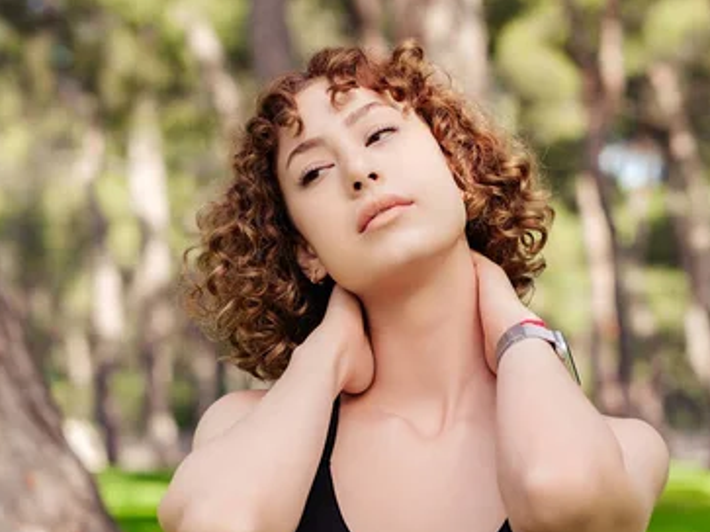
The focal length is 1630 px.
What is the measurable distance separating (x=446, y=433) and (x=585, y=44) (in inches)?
836

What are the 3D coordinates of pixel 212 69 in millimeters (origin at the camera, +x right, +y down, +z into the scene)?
(-2002, -2756, 22977)

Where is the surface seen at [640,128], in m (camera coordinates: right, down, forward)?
(5.64, -2.72, 32.16)

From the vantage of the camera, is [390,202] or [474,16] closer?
[390,202]

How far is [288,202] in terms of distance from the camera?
2.40 metres

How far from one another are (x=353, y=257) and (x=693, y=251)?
28482 mm

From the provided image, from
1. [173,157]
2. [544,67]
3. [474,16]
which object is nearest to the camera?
[474,16]

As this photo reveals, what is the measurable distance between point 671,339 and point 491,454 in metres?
47.0

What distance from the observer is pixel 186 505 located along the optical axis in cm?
216

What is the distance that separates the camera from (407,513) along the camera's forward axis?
220 cm

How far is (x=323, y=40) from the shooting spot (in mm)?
25994

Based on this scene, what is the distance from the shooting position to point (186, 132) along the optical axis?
33.4 meters

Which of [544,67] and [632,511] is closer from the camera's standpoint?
[632,511]

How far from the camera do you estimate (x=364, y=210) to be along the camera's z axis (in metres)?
2.27

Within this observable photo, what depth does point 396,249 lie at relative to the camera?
2255mm

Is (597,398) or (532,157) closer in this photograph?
(532,157)

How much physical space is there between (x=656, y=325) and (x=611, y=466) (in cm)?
4110

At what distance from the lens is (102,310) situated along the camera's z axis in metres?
33.0

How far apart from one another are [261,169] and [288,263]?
0.15 m

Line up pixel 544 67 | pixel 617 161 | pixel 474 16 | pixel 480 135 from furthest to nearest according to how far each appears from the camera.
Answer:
pixel 617 161 → pixel 544 67 → pixel 474 16 → pixel 480 135

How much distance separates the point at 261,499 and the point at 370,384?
13.5 inches

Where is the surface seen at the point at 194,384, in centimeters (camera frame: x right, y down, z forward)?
(-569, 420, 5781)

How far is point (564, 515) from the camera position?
2.04m
